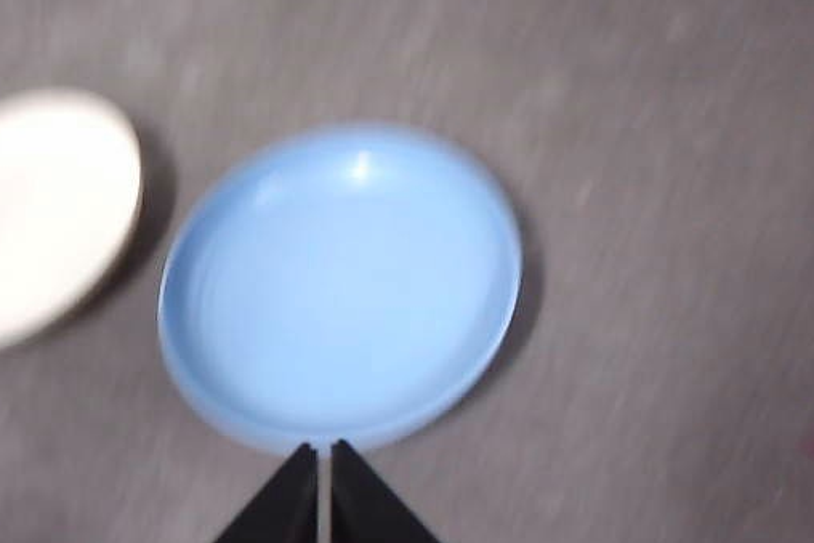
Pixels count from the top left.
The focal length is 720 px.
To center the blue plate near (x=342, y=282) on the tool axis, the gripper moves 12 mm to the right and 70 mm down.
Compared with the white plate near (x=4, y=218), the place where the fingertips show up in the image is lower.
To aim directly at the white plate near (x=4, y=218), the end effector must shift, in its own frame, down.
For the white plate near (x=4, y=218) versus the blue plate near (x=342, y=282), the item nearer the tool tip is the blue plate.
